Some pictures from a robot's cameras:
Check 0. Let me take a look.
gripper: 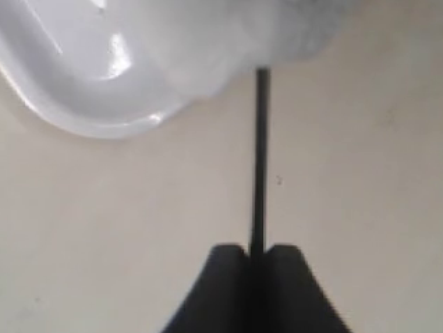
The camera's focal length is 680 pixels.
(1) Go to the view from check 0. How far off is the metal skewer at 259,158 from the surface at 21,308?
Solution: Between the surface at 21,308 and the metal skewer at 259,158, the distance is 9.1cm.
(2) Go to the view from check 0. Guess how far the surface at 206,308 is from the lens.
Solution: From where the picture was taken, the surface at 206,308 is about 9.4cm away.
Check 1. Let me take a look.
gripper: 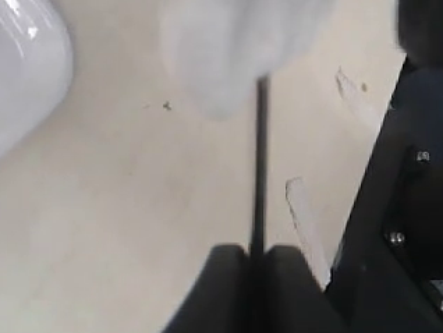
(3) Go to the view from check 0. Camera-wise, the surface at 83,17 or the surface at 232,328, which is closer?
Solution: The nearer to the camera, of the surface at 83,17 and the surface at 232,328, is the surface at 232,328.
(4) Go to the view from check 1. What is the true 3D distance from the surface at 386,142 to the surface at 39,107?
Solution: A string stretched from the surface at 386,142 to the surface at 39,107 would measure 28.2cm.
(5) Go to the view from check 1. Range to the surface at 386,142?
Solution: The surface at 386,142 sits 48.9cm from the camera.
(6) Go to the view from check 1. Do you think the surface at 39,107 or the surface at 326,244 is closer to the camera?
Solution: The nearer to the camera, of the surface at 39,107 and the surface at 326,244, is the surface at 39,107.
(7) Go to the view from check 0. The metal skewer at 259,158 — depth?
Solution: The distance from the camera to the metal skewer at 259,158 comes out to 24.3cm.
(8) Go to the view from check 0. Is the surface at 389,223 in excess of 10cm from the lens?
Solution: Yes.
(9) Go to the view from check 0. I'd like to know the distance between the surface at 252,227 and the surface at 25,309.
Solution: As the crow flies, the surface at 252,227 to the surface at 25,309 is 7.8cm.
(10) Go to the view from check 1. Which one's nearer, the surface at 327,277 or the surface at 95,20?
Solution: Between the surface at 95,20 and the surface at 327,277, the nearer to the camera turns out to be the surface at 95,20.
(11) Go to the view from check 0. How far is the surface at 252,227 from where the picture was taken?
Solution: The estimated depth of the surface at 252,227 from the camera is 24.1cm.
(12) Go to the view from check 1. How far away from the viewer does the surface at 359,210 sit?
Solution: The camera sees the surface at 359,210 at a depth of 45.1cm.
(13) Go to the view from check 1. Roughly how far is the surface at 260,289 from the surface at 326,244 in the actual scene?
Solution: From the surface at 260,289 to the surface at 326,244 it is 33.4cm.
